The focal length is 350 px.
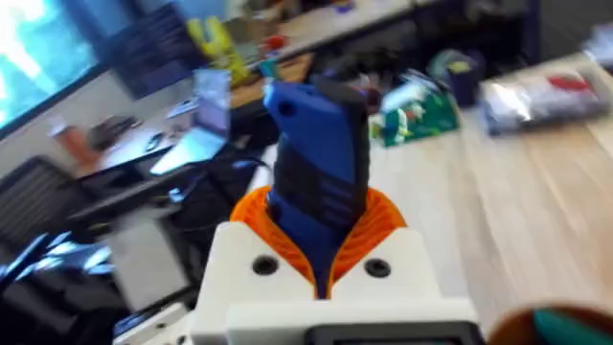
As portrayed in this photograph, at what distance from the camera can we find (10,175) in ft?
5.52

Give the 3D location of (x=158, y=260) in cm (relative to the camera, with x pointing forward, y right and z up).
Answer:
(37.9, -16.5, -10.1)

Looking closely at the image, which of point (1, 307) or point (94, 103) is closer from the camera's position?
point (1, 307)

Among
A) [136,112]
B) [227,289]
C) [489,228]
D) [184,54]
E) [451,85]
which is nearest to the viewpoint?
[227,289]

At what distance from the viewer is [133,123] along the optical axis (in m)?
2.27

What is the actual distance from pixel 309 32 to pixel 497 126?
6.230 feet

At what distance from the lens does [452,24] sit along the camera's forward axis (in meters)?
2.29

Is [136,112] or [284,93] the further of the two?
[136,112]

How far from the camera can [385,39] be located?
116.40 inches

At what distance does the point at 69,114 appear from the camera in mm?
2228

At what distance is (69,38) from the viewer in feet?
8.11

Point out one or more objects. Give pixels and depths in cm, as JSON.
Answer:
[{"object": "screwdriver", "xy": [321, 157], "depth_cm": 13.7}]

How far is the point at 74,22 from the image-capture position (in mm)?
2529

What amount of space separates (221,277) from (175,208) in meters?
0.30

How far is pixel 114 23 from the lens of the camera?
111.16 inches

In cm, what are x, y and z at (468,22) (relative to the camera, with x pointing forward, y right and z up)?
(223.1, 100.7, 92.4)

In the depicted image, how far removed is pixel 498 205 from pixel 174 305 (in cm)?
45.7

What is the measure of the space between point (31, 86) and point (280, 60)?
5.135ft
